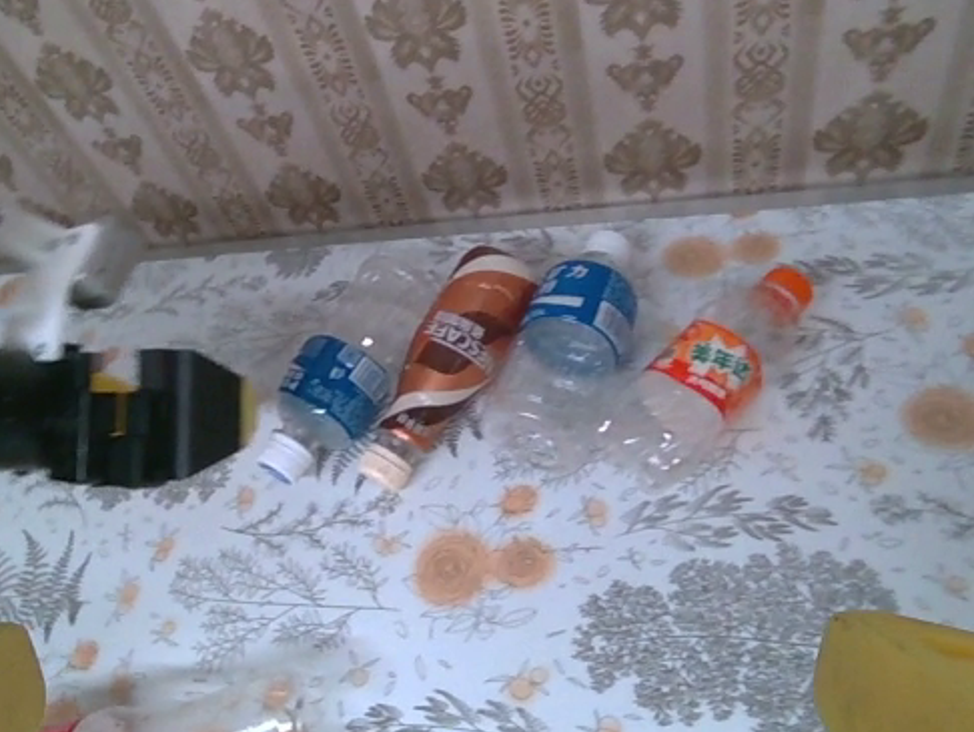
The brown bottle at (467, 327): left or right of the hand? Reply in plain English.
Relative to the end effector, the brown bottle at (467, 327) falls on the right.

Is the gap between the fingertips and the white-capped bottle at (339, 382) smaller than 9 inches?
No.

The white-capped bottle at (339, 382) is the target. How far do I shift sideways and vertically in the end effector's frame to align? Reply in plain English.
In the end effector's frame, pointing the fingers straight at the white-capped bottle at (339, 382) calls for a shift of 2 inches left and 6 inches down.

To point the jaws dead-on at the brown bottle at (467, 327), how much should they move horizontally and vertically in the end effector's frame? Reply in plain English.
The alignment correction needed for the brown bottle at (467, 327) in gripper coordinates is 1 inch right and 5 inches down.

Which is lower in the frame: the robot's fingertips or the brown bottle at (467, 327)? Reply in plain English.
The robot's fingertips are lower in the frame.

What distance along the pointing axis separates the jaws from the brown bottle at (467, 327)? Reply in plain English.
The approach-axis offset between the TCP and the brown bottle at (467, 327) is 15 inches.

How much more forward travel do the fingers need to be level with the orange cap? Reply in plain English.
The gripper's remaining advance to be level with the orange cap is 14 inches.

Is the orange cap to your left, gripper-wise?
No.

